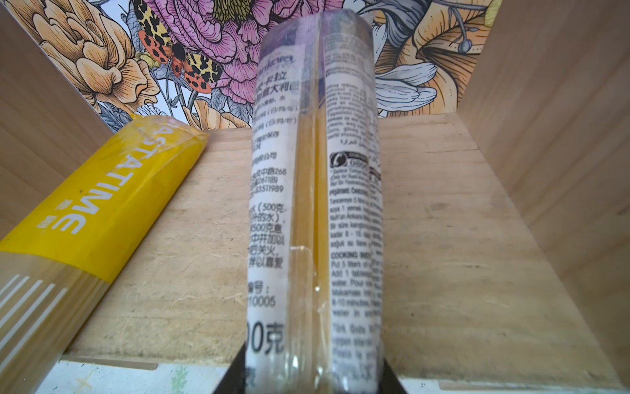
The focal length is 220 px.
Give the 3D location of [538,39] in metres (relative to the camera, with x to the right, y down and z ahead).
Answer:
(0.132, -0.091, 0.128)

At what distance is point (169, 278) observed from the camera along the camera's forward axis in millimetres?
146

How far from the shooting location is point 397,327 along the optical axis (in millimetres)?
115

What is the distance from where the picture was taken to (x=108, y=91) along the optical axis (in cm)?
51.6

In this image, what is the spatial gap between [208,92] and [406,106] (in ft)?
1.253

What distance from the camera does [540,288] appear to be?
11.7cm

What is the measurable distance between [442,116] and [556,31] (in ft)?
0.315

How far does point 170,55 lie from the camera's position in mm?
411

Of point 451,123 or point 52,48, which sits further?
point 52,48

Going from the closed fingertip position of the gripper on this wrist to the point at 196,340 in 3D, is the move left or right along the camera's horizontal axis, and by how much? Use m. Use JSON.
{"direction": "left", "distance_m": 0.062}

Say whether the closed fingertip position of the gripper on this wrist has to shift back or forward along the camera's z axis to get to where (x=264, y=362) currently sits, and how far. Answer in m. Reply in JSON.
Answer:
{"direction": "back", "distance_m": 0.038}

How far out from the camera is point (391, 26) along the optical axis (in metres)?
0.301

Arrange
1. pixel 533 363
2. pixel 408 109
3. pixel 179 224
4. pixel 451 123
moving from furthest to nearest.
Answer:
pixel 408 109
pixel 451 123
pixel 179 224
pixel 533 363

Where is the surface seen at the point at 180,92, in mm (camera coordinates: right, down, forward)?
(-271, -230, 467)

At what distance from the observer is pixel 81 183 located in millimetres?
160

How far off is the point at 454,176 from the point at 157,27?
19.87 inches

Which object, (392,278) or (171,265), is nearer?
(392,278)

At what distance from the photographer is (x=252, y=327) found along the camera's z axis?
0.058 metres

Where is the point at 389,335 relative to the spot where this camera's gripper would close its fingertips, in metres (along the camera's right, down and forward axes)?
(0.043, 0.011, 0.019)

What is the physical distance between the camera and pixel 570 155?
11.2cm

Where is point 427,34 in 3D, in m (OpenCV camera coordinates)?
(0.161, -0.220, 0.299)

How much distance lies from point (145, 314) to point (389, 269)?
0.150m

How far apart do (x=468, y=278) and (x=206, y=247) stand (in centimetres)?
16.7

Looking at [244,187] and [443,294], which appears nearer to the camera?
[443,294]

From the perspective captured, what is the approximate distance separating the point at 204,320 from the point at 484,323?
150 millimetres

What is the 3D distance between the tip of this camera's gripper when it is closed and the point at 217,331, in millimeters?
60

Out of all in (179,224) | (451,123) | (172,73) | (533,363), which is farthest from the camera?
(172,73)
